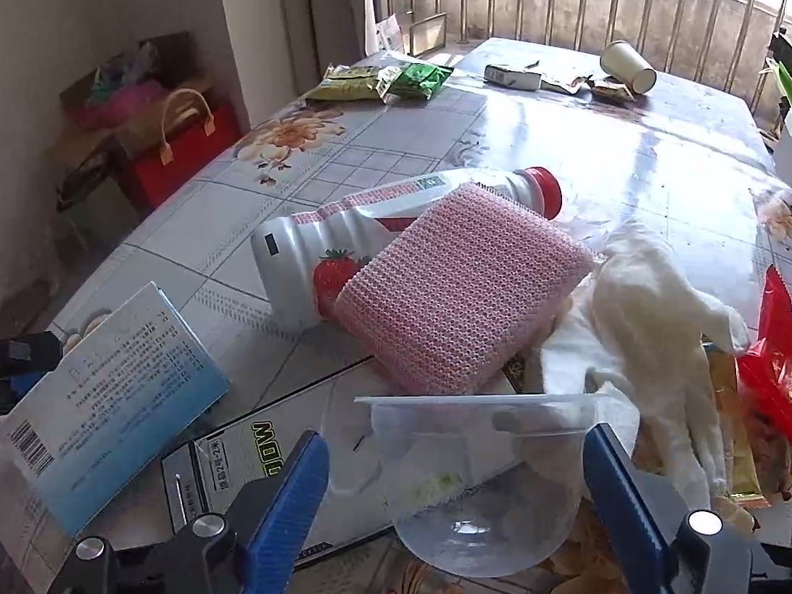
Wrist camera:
Prompt: Sorting the red wrapper at x=782, y=370 and the paper cup at x=621, y=59 by pixel row counted from the top, largest first, which ends up first in the list: the red wrapper at x=782, y=370 or the paper cup at x=621, y=59?
Response: the red wrapper

Prompt: If you faced the camera, which of your ears, left or right, would be farther from the red wrapper at x=782, y=370?
Response: right

Prompt: Suppose scene points in front of the lens get negative z values. Which object's z is the maximum of the two, the paper cup at x=621, y=59 or the red wrapper at x=782, y=370?
Response: the red wrapper

Prompt: To stretch a string straight from the camera to one object, which needs the longer string, the red wrapper at x=782, y=370 or the paper cup at x=621, y=59?
Response: the paper cup

Prompt: Suppose a haze effect is added that grows stronger toward the top of the picture; which of the red wrapper at x=782, y=370 or the paper cup at x=621, y=59 looks hazier?
Response: the paper cup

